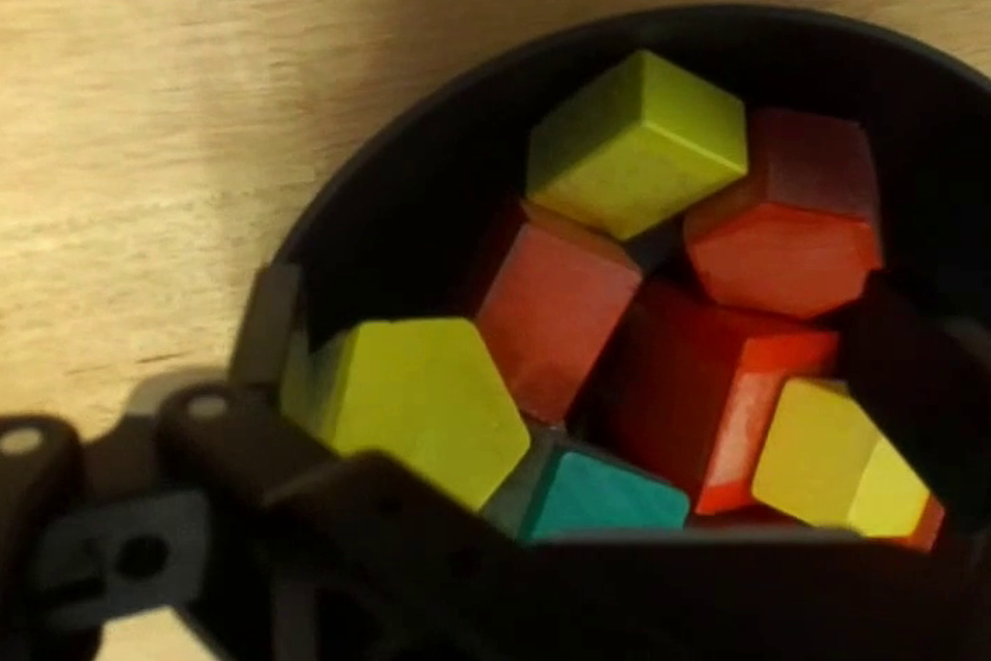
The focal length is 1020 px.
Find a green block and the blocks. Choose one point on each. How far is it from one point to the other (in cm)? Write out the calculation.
Green block: pixel (611, 498), depth ≈ 19.6 cm
Blocks: pixel (549, 314), depth ≈ 19.9 cm
Offset across the image ≈ 3.7 cm
Depth offset = 19.9 − 19.6 = 0.3 cm
Total distance = √(offset across the image² + depth offset²) = √(3.7² + 0.3²) = 3.7 cm
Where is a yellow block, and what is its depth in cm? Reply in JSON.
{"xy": [424, 403], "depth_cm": 18.1}
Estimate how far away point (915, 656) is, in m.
0.081
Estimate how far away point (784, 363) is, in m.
0.200
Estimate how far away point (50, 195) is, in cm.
23.9
